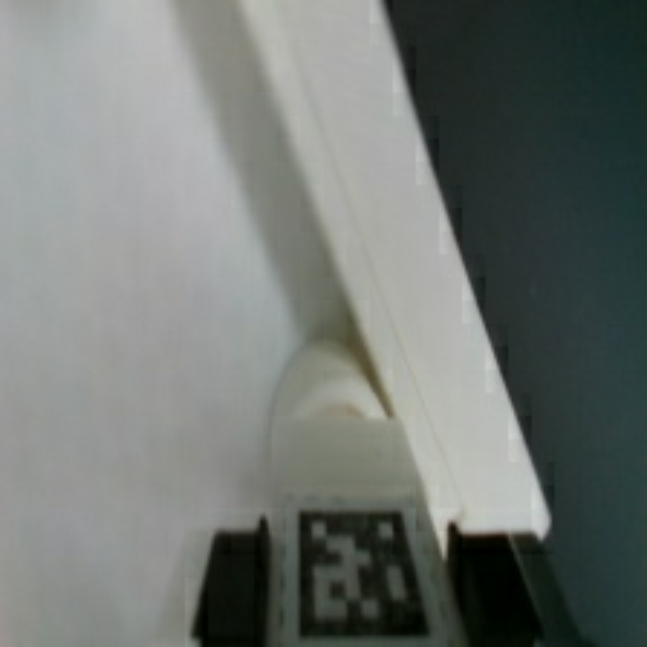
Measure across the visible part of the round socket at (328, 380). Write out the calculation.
Physical size ≈ 2.7 cm
Opposite edges: (282, 379), (368, 381)
Size in pixels = √((368 - 282)² + (381 - 379)²) = 86 px
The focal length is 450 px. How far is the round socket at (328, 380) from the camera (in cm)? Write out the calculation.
Distance from the camera = focal length · physical size / size in pixels = 450 · 2.7 / 86 = 14.1 cm
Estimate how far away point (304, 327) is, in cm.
14.1
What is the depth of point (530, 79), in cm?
14.9
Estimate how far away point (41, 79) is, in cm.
12.1
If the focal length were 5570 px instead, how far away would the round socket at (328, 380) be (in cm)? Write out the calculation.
Distance from the camera = focal length · physical size / size in pixels = 5570 · 2.7 / 86 = 174.9 cm
